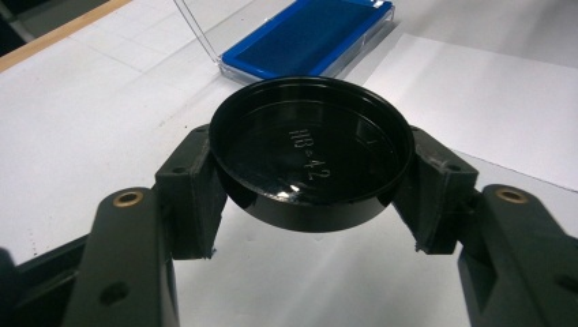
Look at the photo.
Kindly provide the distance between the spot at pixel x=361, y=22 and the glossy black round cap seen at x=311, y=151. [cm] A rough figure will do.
Roughly 19 cm in a straight line.
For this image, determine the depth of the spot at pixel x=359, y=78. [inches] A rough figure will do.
I'd say 9 in.
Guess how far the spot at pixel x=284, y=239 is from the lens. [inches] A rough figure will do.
Depth: 6 in.
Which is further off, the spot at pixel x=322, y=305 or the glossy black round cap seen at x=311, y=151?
The spot at pixel x=322, y=305 lies farther out.
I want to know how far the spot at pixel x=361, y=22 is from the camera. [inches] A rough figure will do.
Close to 10 in.
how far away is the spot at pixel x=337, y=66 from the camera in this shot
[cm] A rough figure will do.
Estimated at 23 cm.
